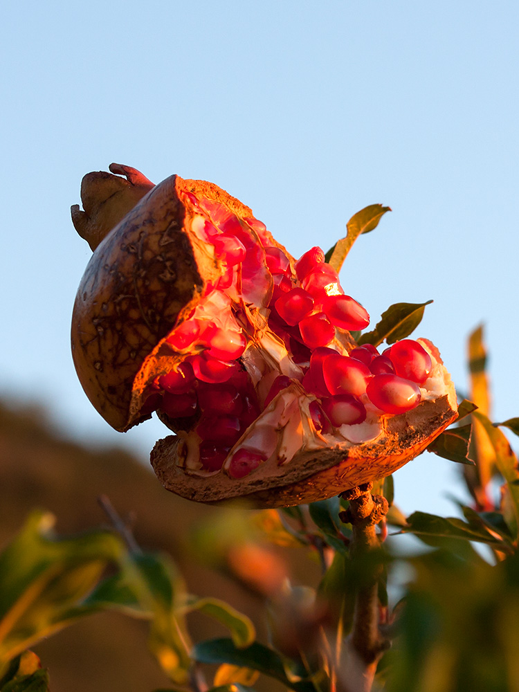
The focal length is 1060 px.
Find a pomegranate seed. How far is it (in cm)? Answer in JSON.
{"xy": [393, 393], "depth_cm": 21.7}
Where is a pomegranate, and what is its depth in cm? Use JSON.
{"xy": [238, 349], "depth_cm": 22.6}
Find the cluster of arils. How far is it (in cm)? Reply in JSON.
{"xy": [295, 337], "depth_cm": 24.3}
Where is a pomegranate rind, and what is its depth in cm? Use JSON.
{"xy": [313, 463], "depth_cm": 20.5}
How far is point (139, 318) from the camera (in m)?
0.206
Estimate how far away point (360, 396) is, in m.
0.222
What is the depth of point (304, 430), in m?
0.214
